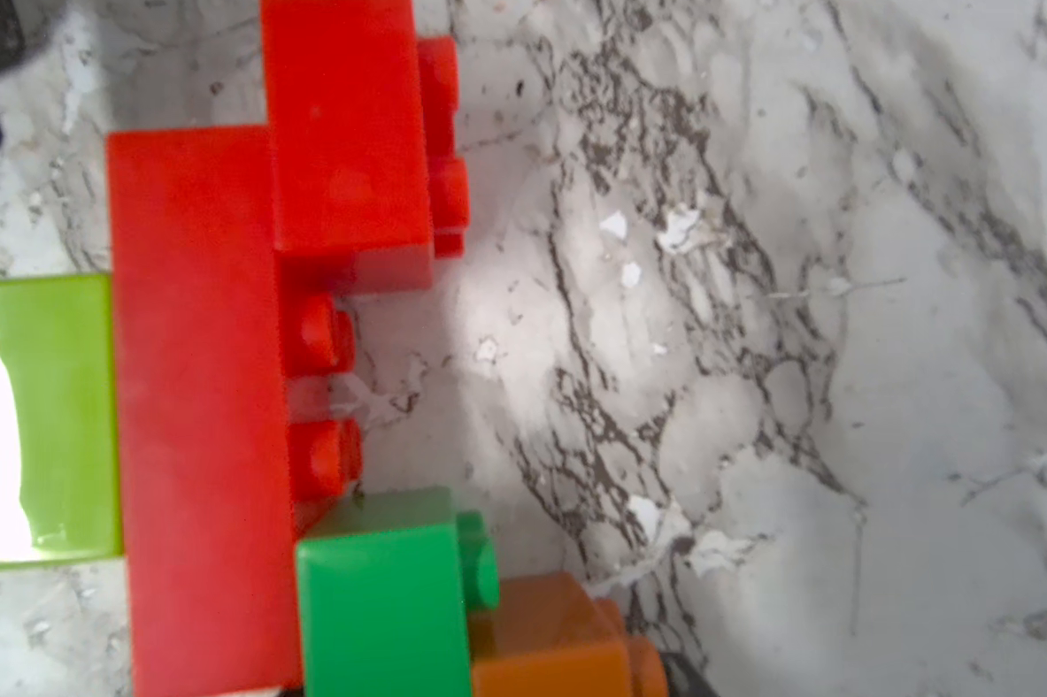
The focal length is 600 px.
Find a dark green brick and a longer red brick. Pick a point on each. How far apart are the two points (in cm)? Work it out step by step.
Dark green brick: pixel (390, 675), depth ≈ 6.9 cm
Longer red brick: pixel (201, 418), depth ≈ 7.2 cm
Difference in the image plane ≈ 3.6 cm
Depth difference = 7.2 − 6.9 = 0.3 cm
Total distance = √(difference in the image plane² + depth difference²) = √(3.6² + 0.3²) = 3.6 cm
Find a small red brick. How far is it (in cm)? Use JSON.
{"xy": [344, 123], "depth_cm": 7.6}
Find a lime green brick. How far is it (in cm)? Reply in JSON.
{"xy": [31, 418], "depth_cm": 7.3}
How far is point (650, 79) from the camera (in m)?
0.111
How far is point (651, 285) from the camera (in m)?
0.108
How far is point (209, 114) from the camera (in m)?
0.104
